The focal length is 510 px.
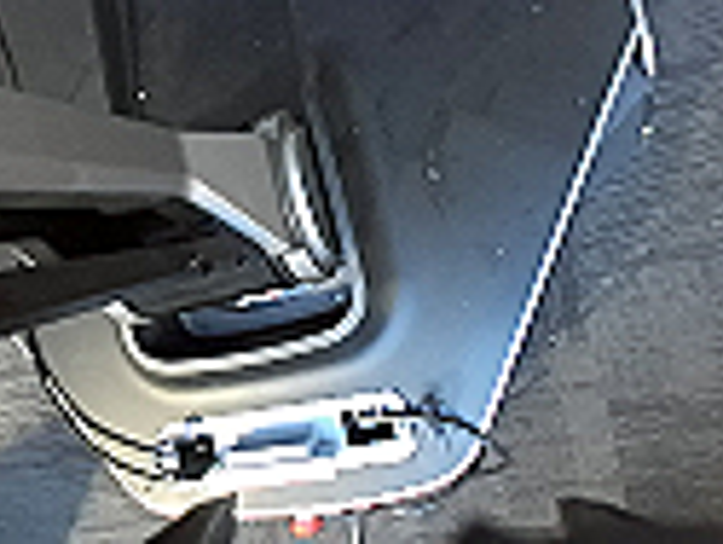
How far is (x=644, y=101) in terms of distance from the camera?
1.273 feet

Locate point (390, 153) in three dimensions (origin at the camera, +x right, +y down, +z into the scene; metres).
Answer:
(0.022, -0.092, 0.394)

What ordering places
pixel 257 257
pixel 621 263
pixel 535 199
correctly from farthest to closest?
pixel 621 263 > pixel 535 199 > pixel 257 257

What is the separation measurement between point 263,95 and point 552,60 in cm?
23.2

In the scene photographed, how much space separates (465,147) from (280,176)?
148mm

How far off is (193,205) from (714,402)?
2.213 feet

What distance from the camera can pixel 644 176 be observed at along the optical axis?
634mm

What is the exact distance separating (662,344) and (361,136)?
0.487 m

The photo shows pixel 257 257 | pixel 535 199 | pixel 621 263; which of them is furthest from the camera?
pixel 621 263

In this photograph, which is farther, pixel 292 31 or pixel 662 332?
pixel 662 332

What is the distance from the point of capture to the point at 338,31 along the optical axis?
0.401 m

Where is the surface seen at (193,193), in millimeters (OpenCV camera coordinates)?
(-85, -40, 249)

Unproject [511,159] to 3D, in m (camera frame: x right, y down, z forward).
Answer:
(0.108, -0.082, 0.377)

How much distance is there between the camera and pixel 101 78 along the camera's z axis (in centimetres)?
44.8

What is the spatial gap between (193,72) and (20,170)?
0.350m

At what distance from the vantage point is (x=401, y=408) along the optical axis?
395mm

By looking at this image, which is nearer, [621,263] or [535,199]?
[535,199]

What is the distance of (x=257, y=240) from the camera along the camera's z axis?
0.961 feet

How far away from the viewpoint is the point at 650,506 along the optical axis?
0.677 metres

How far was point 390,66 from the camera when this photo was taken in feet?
1.289

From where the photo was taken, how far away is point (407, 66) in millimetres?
390

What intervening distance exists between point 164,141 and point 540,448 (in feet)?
2.101

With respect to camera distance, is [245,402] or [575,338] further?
[575,338]
